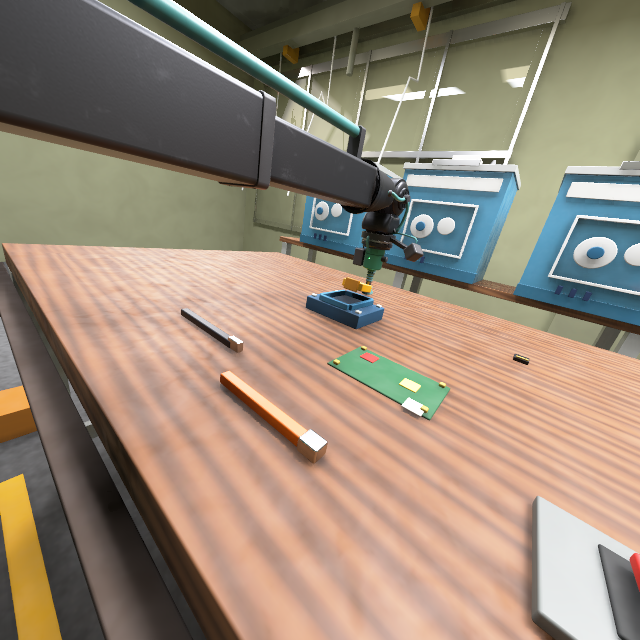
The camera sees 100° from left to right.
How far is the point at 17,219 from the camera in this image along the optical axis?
283.6cm

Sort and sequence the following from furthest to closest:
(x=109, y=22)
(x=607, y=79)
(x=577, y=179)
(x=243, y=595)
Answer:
1. (x=607, y=79)
2. (x=577, y=179)
3. (x=109, y=22)
4. (x=243, y=595)

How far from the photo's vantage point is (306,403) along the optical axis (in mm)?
273

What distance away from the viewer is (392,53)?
2.794 metres

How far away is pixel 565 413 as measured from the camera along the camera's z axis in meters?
0.343

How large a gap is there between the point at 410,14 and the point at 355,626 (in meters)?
4.137

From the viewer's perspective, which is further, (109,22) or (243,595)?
(109,22)

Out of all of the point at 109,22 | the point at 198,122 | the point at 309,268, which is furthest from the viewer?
the point at 309,268

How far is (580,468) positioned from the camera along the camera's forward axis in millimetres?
253

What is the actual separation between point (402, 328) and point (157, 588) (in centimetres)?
49.6

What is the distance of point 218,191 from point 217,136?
15.969ft

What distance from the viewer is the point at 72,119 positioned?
0.160 metres

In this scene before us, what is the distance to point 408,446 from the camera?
241 millimetres

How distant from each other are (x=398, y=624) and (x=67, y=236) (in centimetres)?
447.8

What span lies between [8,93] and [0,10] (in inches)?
1.37

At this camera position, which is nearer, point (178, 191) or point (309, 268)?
point (309, 268)

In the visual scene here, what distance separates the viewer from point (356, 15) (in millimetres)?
2648

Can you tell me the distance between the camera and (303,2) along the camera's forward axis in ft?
10.732

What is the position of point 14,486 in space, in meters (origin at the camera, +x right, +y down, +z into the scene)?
(-1.002, 0.546, 0.868)

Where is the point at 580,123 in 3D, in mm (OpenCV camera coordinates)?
(2059, -1553, 2091)

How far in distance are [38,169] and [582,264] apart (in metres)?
4.680

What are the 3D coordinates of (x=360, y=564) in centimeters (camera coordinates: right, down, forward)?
(2.3, 13.9, 15.0)
